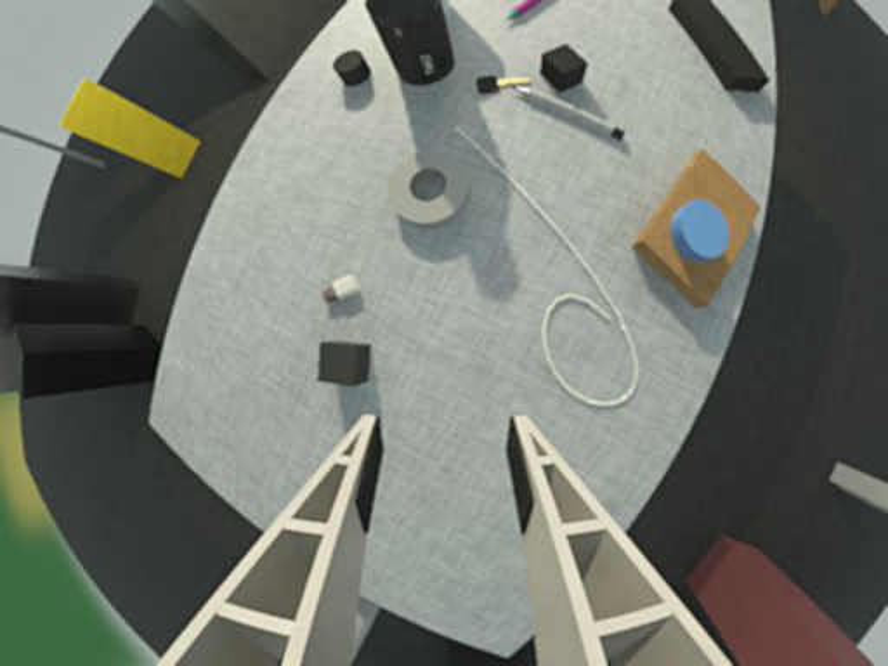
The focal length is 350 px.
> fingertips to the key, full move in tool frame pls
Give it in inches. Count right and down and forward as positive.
2, -7, 11
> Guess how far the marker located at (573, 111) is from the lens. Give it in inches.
10
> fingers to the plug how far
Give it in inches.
9
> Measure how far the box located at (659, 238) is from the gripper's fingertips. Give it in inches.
10
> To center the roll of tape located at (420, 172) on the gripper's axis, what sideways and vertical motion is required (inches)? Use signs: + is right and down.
-1, -3
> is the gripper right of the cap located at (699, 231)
no
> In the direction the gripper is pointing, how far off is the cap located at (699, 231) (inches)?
6
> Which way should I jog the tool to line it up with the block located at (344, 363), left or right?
left
